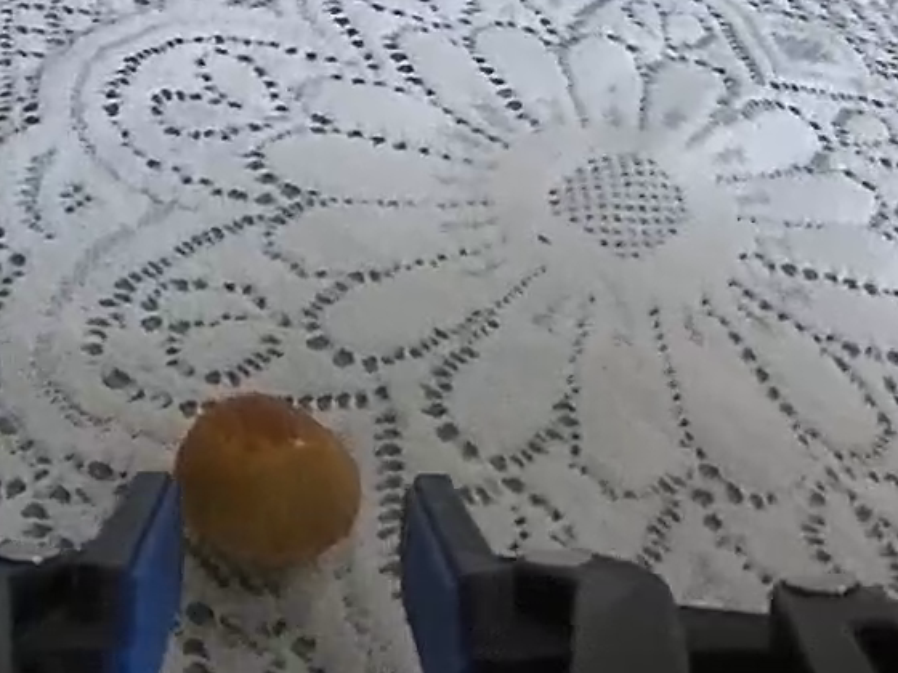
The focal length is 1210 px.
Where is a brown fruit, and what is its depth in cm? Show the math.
Position in the image: (271, 494)
Edges: (182, 441), (350, 530)
Size in the image = sqrt((350 - 182)^2 + (530 - 441)^2) = 190 px
Real size ≈ 2.9 cm
Depth = focal length * real size / size in the image = 1210 * 2.9 / 190 = 18.5 cm
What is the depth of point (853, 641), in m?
0.077
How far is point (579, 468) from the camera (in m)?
0.204
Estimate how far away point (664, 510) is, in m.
0.198
